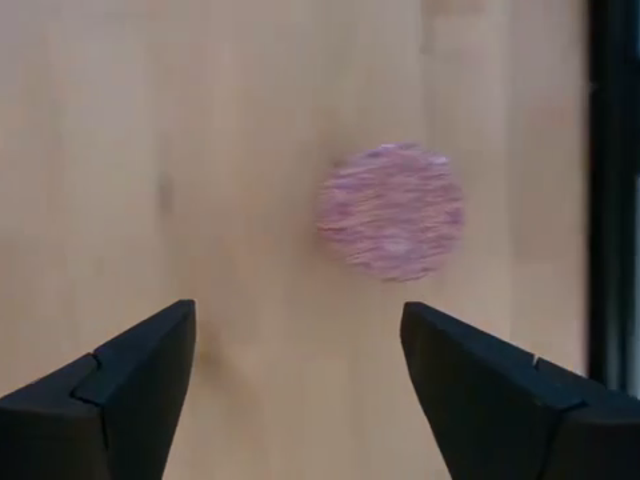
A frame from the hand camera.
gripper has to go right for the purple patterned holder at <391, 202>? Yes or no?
yes
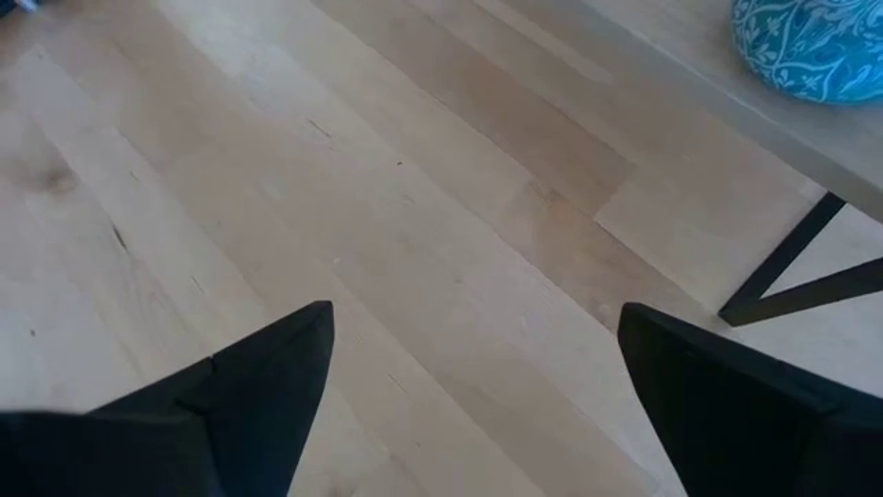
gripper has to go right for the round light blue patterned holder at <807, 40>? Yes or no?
yes
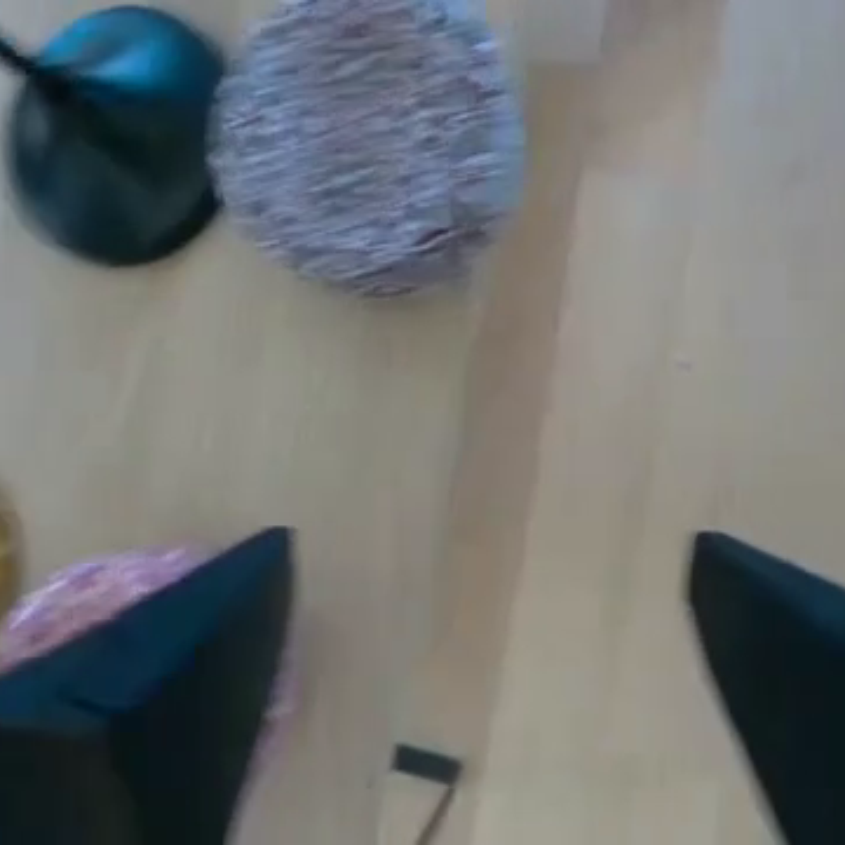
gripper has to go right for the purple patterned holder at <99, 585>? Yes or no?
no
